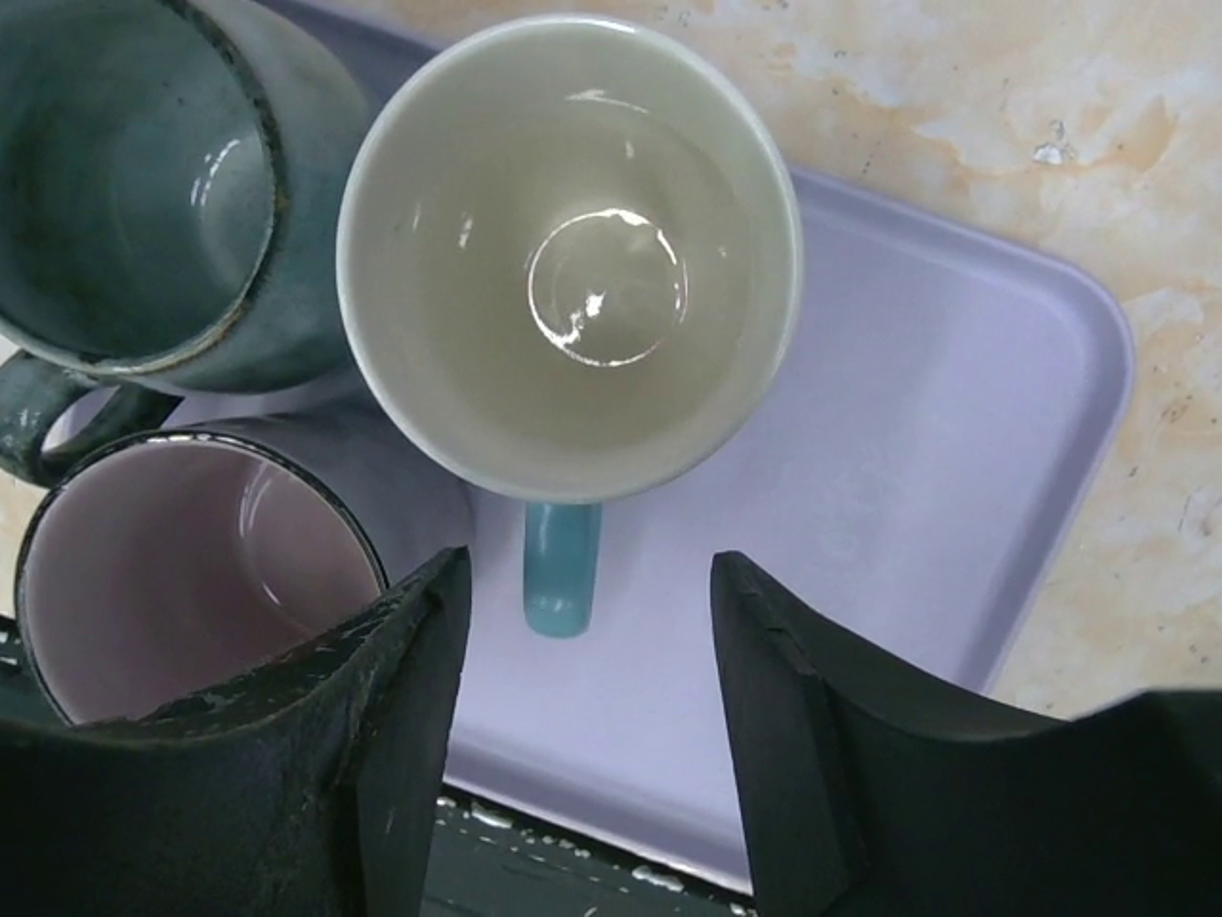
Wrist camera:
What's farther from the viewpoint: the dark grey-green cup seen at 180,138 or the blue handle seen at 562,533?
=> dark grey-green cup
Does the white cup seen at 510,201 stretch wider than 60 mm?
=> yes
